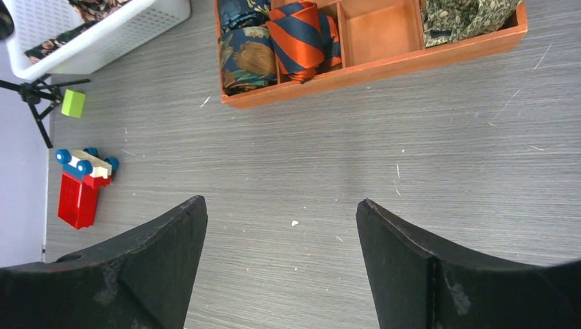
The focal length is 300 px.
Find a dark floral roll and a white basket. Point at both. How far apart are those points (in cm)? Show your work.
Dark floral roll: at (246, 53), depth ≈ 36.3 cm
White basket: at (45, 17), depth ≈ 55.1 cm
Offset in the image plane ≈ 42.9 cm
Depth offset = 55.1 − 36.3 = 18.8 cm
Distance = √(offset in the image plane² + depth offset²) = √(42.9² + 18.8²) = 46.8 cm
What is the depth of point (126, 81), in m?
0.550
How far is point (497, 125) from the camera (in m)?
0.319
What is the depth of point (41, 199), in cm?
66.4
